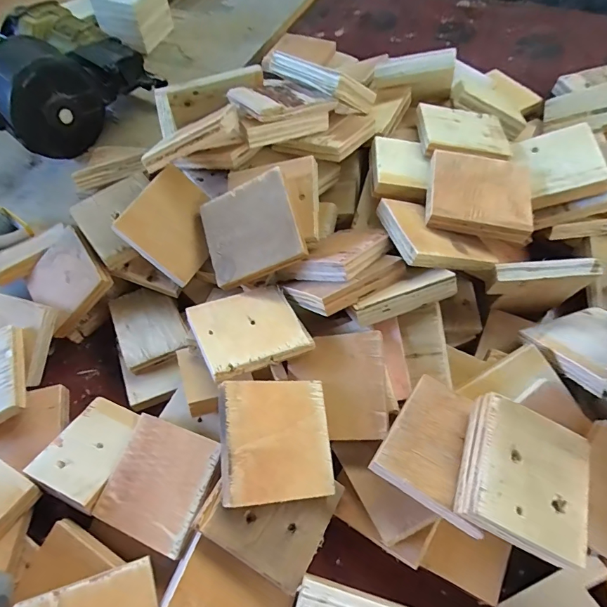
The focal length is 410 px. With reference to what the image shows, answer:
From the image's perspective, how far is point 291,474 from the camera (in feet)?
0.997

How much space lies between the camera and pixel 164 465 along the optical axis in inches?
12.71

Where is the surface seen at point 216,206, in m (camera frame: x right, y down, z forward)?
(-0.088, -0.094, 0.410)

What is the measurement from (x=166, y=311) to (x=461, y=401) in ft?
0.961

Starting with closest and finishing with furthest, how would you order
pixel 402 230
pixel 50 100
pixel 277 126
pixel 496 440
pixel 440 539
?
pixel 496 440 → pixel 440 539 → pixel 402 230 → pixel 277 126 → pixel 50 100

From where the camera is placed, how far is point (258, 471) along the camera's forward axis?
0.292 metres

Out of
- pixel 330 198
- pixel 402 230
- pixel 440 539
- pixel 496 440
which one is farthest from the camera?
pixel 330 198

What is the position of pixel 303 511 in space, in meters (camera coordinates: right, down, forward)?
(0.000, 0.163, 0.310)

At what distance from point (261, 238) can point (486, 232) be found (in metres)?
0.205

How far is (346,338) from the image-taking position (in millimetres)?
363

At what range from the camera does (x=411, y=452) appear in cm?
29.9

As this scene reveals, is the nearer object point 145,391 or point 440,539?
point 440,539

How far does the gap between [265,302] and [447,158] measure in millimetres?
226

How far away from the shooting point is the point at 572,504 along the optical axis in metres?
0.278

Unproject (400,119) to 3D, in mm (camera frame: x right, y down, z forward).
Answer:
(110, -210, 505)

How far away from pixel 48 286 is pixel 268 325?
0.852 ft

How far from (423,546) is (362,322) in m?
0.184

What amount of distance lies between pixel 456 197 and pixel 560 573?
314mm

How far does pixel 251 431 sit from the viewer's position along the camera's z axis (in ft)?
0.990

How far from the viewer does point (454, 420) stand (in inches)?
12.56

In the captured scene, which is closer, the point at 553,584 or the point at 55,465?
the point at 553,584

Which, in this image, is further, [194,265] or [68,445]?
[194,265]

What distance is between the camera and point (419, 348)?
14.68 inches
